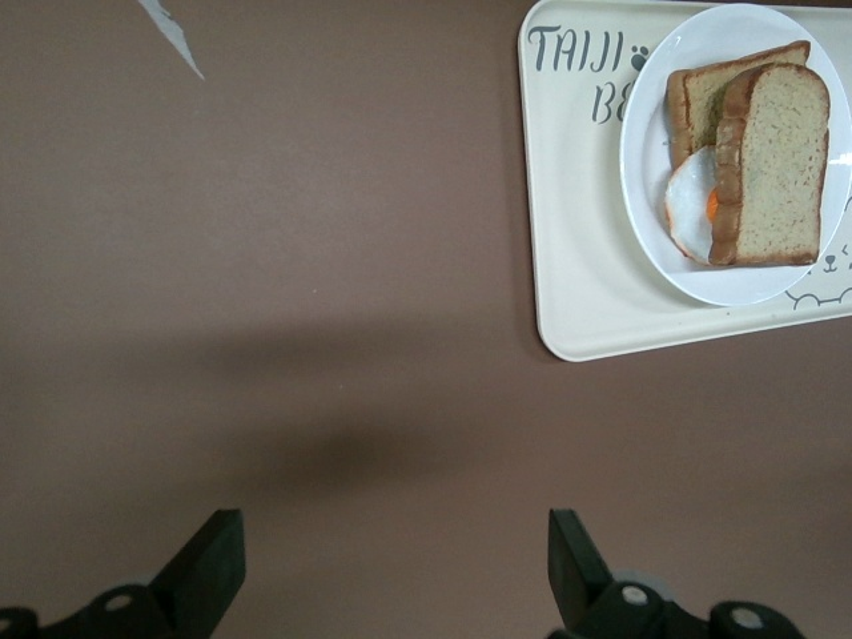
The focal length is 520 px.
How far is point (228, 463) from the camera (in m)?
0.34
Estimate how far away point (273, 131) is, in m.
0.33
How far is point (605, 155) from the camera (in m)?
0.40
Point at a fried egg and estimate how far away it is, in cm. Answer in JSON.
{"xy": [690, 192], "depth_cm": 38.7}
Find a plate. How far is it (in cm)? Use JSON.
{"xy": [726, 32], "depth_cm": 37.9}
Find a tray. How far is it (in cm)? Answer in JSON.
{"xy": [605, 302], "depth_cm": 40.9}
